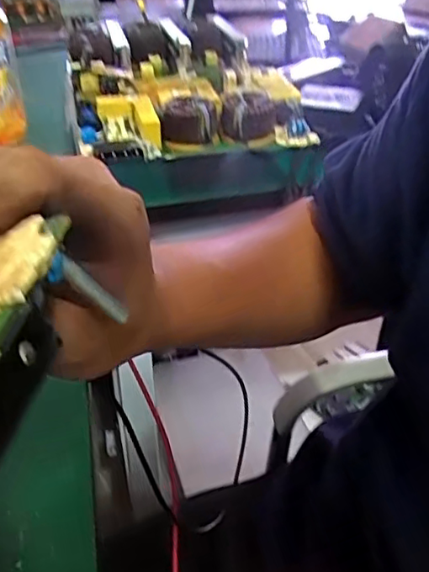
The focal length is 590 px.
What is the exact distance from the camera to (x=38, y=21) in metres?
1.289

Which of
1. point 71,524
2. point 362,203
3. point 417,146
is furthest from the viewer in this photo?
point 362,203

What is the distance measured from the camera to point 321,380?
1.922 feet

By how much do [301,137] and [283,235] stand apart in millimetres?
161

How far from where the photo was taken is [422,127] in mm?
278

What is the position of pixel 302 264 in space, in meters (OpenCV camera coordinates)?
(0.057, -0.014, 0.385)

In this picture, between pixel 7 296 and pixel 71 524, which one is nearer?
pixel 7 296

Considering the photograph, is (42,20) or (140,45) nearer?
(140,45)

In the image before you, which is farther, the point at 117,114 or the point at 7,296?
the point at 117,114

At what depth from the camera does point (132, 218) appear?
7.81 inches

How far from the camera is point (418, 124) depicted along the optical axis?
28.0 centimetres

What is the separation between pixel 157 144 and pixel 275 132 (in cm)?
10.7

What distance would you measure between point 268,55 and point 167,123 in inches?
97.92

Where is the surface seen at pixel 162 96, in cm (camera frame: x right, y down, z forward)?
(-4.6, -16.9, 52.5)

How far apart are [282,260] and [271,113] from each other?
0.192 m

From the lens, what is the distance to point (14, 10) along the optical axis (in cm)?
130.6

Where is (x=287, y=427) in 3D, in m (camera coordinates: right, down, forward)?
(0.074, 0.144, 0.602)

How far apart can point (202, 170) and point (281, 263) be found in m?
0.254

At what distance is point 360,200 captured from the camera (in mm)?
346

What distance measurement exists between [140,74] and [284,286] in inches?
15.72

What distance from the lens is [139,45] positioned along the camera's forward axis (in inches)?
26.57

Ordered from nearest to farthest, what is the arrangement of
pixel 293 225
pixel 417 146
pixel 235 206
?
pixel 417 146 → pixel 293 225 → pixel 235 206

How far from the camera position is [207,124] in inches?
19.74
